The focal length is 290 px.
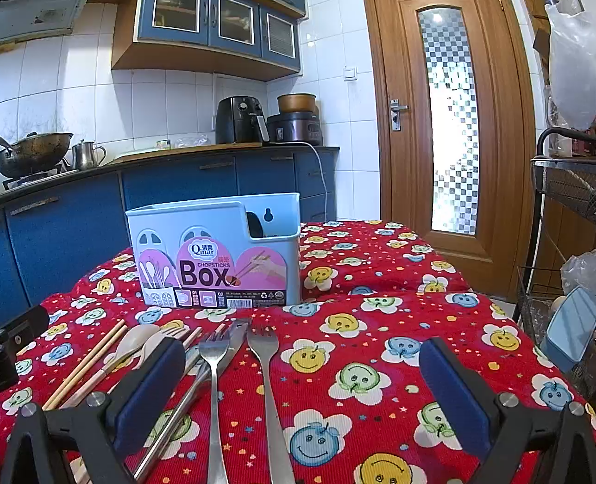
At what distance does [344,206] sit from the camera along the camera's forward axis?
1.727 m

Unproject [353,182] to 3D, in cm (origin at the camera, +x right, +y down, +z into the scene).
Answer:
(32.7, -35.9, 165.0)

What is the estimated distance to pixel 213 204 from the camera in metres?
0.256

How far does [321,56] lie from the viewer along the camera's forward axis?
59.42 inches

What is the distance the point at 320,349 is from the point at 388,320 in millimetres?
70

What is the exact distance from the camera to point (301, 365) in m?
0.186

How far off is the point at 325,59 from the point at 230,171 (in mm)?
1061

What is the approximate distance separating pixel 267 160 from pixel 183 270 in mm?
1023

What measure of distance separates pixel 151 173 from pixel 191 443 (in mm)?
851

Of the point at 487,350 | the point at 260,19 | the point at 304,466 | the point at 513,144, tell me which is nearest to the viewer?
the point at 304,466

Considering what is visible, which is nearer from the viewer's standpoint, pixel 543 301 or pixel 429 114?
pixel 543 301

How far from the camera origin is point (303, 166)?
142.3 centimetres

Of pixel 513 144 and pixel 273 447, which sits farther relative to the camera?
pixel 513 144

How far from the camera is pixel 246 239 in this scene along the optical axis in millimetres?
265

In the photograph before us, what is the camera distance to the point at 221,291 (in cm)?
27.9

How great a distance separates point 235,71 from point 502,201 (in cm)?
166.1

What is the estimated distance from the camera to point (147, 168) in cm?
77.8

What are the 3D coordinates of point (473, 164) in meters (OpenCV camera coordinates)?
(0.893, -0.410, 1.217)

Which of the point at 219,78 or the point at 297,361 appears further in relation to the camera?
the point at 219,78

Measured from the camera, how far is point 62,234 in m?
0.584

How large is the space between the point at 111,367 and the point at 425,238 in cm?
155.8

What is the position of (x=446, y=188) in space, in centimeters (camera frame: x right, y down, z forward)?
(78.1, -29.2, 134.3)

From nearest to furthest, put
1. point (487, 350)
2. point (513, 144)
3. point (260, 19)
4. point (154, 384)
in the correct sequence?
point (154, 384) < point (487, 350) < point (513, 144) < point (260, 19)
